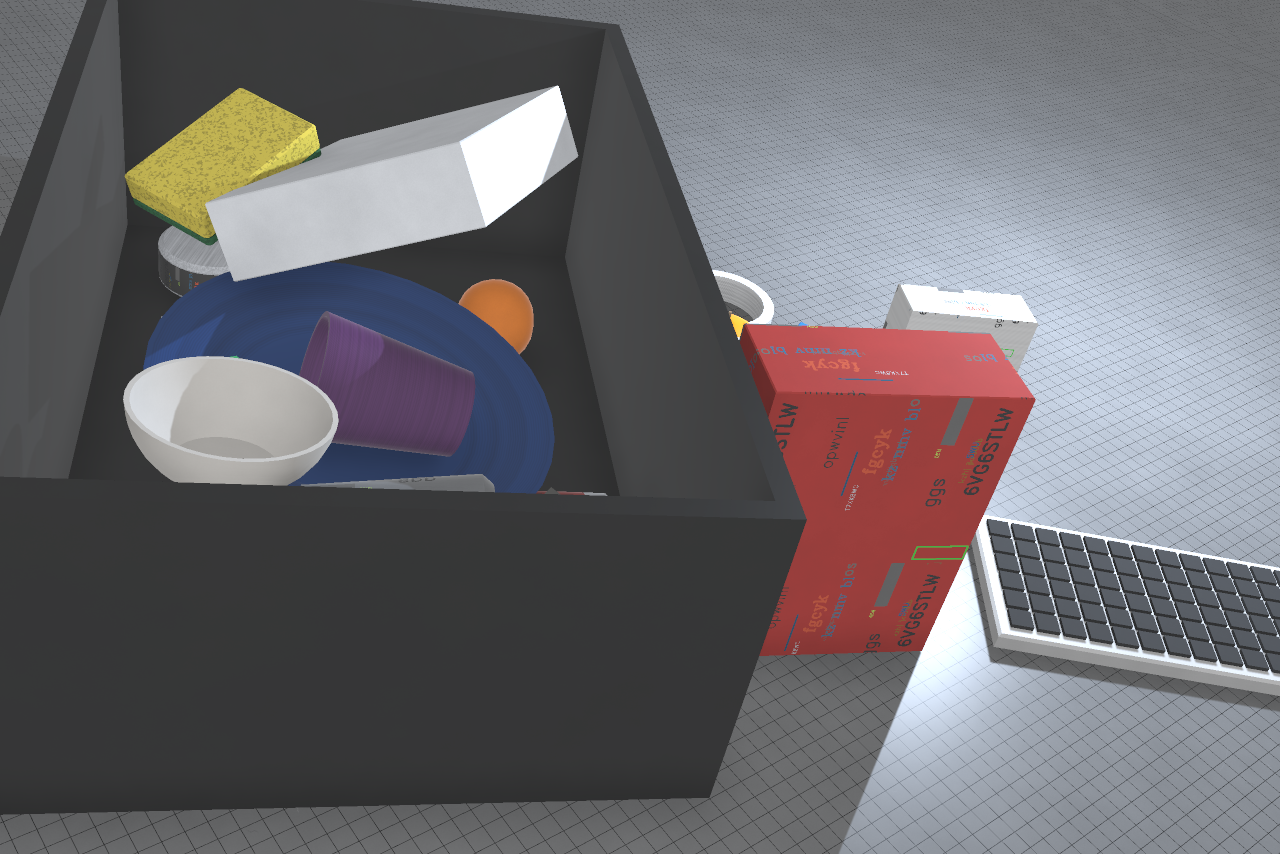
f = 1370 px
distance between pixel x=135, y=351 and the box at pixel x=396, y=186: 0.29 meters
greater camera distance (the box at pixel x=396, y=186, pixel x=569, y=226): pixel x=569, y=226
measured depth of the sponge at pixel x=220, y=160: 0.94 meters
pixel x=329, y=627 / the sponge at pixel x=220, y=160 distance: 0.42 meters
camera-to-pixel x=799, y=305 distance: 1.26 meters
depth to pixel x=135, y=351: 1.02 meters
